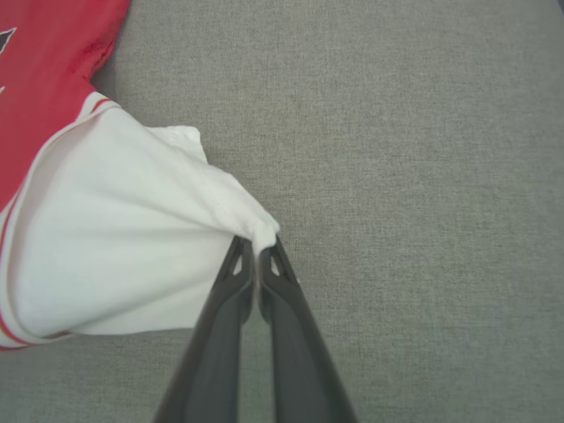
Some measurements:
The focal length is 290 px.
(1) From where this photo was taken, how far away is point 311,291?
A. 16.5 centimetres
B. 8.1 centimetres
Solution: A
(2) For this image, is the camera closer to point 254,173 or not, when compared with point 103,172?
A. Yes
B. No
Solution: B
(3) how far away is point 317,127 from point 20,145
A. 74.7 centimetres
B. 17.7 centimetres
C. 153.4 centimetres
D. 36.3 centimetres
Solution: B
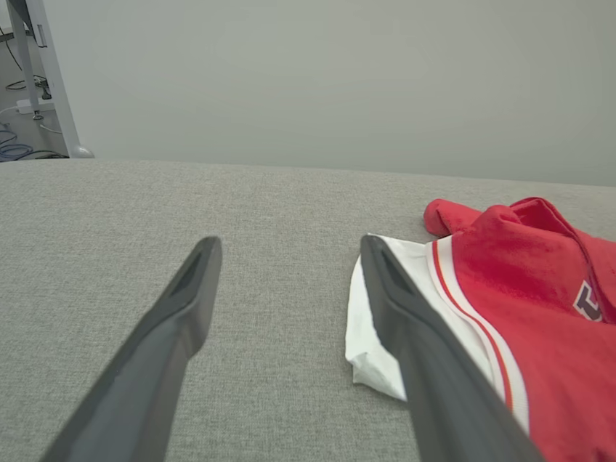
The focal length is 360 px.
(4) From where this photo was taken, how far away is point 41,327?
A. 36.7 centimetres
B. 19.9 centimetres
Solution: B
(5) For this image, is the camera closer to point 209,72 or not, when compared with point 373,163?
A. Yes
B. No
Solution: A
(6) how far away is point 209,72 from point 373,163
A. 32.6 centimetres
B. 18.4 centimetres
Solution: A
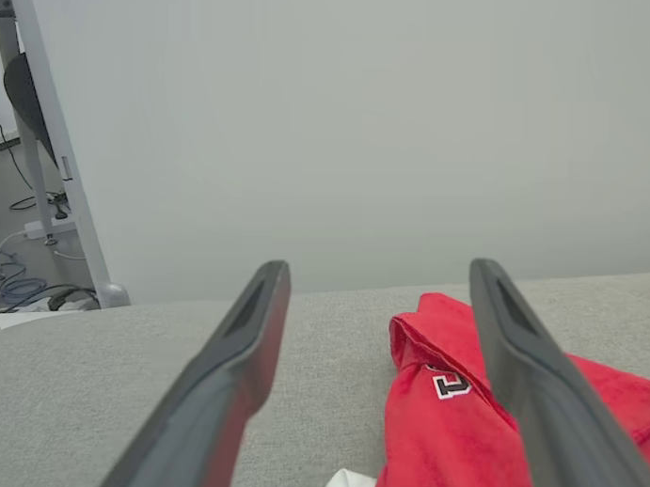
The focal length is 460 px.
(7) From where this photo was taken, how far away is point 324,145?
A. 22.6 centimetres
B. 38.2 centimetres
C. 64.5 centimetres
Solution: C
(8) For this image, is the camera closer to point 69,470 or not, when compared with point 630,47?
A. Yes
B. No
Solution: A
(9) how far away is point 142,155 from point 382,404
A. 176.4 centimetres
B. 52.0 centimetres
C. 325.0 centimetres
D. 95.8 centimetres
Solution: B
